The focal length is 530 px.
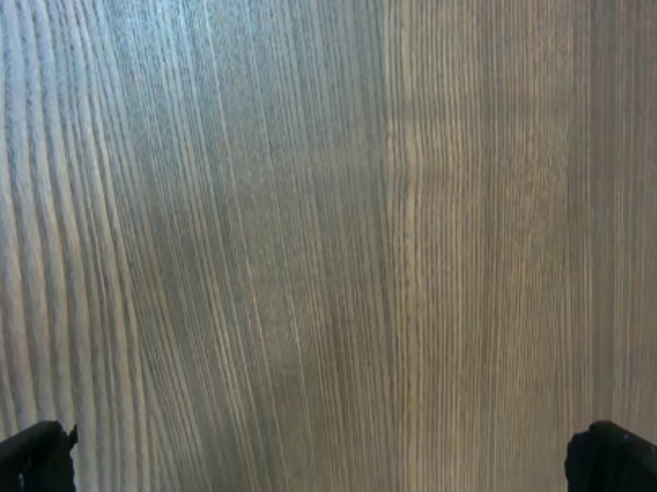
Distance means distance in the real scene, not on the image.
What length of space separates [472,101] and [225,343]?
0.163 meters

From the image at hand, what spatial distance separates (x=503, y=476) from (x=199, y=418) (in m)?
0.183

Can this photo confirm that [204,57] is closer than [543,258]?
Yes

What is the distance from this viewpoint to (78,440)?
0.230 meters

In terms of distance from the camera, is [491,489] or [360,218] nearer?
[360,218]

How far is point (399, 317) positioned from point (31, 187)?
0.565ft

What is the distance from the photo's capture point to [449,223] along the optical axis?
0.862 ft

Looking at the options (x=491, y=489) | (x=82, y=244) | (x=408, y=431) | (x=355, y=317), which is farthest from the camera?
(x=491, y=489)

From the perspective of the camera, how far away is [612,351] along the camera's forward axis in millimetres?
311

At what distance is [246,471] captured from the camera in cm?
25.6

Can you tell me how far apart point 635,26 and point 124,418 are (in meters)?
0.317

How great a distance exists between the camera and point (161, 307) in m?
0.229

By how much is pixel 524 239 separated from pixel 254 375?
0.510ft

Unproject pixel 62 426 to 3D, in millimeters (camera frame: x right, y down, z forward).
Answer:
(-116, 79, 227)

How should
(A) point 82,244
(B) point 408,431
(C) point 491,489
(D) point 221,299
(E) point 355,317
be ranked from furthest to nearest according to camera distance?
1. (C) point 491,489
2. (B) point 408,431
3. (E) point 355,317
4. (D) point 221,299
5. (A) point 82,244

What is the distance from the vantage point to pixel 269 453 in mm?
258

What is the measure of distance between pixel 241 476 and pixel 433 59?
0.720 feet

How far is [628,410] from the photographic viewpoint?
0.325 metres

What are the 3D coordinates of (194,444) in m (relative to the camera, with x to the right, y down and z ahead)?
(-0.063, 0.094, 0.245)

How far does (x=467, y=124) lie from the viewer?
255mm

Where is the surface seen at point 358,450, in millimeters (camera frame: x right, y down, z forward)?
(16, 107, 272)

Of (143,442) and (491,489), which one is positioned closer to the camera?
(143,442)

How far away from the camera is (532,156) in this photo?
0.884 ft
